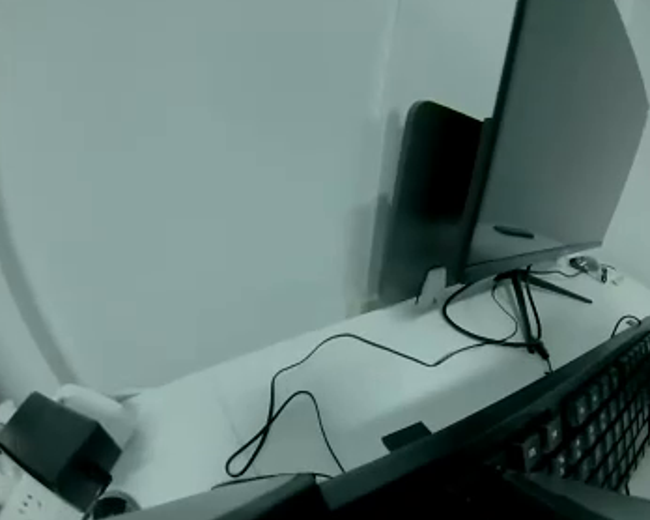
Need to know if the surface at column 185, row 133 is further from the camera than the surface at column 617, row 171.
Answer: No
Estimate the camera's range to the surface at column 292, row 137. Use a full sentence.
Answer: The surface at column 292, row 137 sits 0.345 meters from the camera.
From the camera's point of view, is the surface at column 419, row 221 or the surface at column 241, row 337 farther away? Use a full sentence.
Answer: Checking the surface at column 241, row 337 against the surface at column 419, row 221, the farther from the camera turns out to be the surface at column 241, row 337.
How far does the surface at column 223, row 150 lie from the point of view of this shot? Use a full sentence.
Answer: The camera is separated from the surface at column 223, row 150 by 0.312 meters.
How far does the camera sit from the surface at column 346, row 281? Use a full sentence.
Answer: In camera coordinates, the surface at column 346, row 281 has a depth of 0.461 meters.
